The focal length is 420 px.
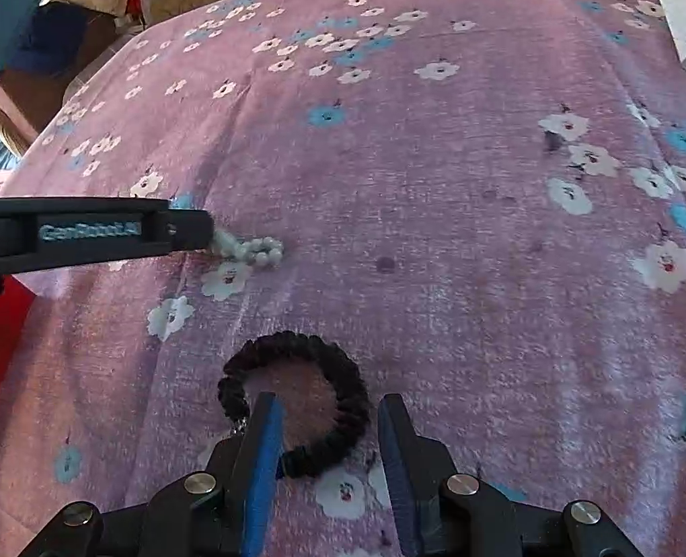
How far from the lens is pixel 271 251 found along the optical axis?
0.185m

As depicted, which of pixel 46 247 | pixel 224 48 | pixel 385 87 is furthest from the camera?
pixel 224 48

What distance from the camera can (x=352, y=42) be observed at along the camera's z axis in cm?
28.2

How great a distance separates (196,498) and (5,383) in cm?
23.4

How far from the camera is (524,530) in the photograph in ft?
0.209

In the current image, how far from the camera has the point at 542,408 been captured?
0.119m

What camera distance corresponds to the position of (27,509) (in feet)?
0.472

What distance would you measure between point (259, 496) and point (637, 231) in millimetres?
168

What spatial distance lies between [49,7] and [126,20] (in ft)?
1.418

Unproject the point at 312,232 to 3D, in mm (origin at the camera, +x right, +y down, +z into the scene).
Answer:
(-14, -21, 186)

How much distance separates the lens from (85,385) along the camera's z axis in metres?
0.177

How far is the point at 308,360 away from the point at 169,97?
0.986ft

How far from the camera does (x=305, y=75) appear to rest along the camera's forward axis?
0.270m

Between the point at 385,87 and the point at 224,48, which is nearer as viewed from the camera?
the point at 385,87

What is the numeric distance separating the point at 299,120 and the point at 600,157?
0.171 metres

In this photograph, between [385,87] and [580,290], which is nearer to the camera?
[580,290]

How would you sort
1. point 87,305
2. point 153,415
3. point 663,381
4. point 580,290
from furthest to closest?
point 87,305
point 153,415
point 580,290
point 663,381

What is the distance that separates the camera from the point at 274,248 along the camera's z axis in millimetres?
185

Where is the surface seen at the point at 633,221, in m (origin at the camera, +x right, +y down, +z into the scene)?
(0.123, -0.025, 0.142)

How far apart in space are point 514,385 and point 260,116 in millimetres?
222

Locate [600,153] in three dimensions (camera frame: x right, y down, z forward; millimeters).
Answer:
(125, -62, 165)

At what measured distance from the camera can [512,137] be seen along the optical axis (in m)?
0.184

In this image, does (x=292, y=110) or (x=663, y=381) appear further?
(x=292, y=110)
